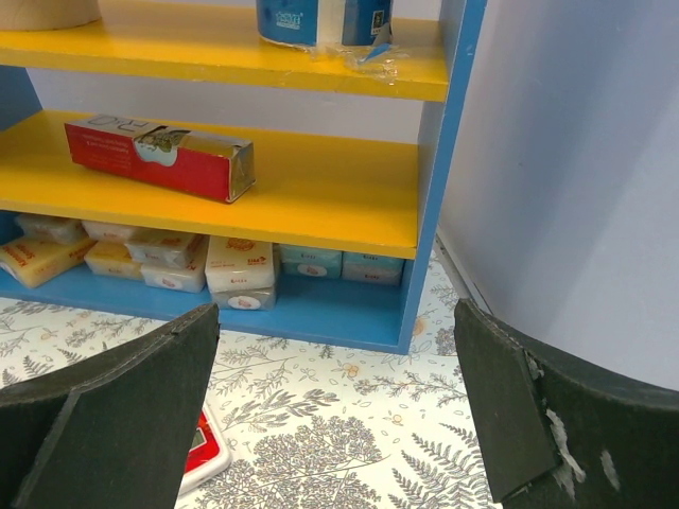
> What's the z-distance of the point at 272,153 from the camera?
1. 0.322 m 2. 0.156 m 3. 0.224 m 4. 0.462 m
4
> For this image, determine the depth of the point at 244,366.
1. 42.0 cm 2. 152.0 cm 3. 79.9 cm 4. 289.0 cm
1
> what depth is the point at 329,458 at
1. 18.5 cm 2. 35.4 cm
2
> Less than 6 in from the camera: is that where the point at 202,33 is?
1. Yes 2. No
2
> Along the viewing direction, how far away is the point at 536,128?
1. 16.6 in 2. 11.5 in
1
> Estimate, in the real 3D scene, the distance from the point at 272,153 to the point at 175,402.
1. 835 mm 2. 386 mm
2
